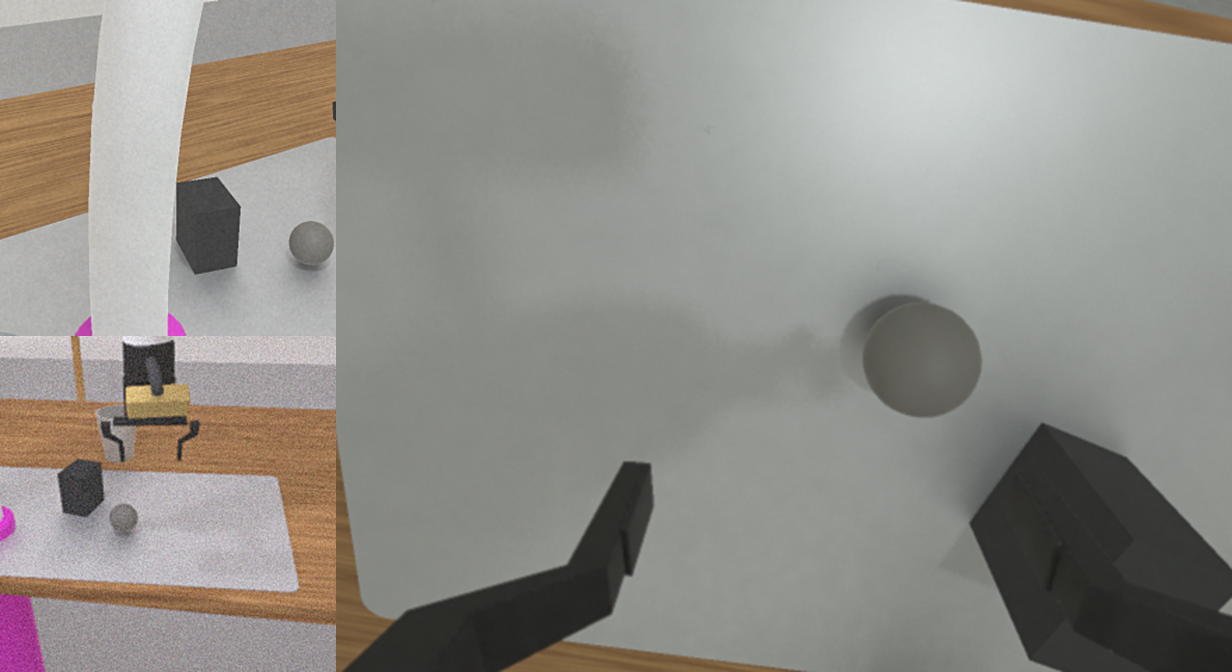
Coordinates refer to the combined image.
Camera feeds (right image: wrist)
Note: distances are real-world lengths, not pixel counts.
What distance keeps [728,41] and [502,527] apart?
24.1 centimetres

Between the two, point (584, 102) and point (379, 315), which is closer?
point (584, 102)

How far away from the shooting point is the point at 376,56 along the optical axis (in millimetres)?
191

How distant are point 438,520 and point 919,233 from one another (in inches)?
10.18

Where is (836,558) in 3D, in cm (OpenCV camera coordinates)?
(2.5, 10.8, 28.5)

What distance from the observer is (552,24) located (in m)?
0.19

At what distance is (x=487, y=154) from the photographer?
205 mm

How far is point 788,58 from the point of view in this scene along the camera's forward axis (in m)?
0.19

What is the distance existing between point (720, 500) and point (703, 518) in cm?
1.4

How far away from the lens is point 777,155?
0.21m

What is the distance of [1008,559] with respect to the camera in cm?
24.3

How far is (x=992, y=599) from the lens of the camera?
0.30 meters

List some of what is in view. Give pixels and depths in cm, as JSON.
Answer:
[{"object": "block", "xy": [1123, 533], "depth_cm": 19.6}, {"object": "ball", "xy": [921, 360], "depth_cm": 19.7}]

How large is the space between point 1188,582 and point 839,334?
0.14 metres

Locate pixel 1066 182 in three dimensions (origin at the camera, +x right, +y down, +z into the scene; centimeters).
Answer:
(10.3, -5.6, 21.3)

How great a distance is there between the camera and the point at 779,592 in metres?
0.29
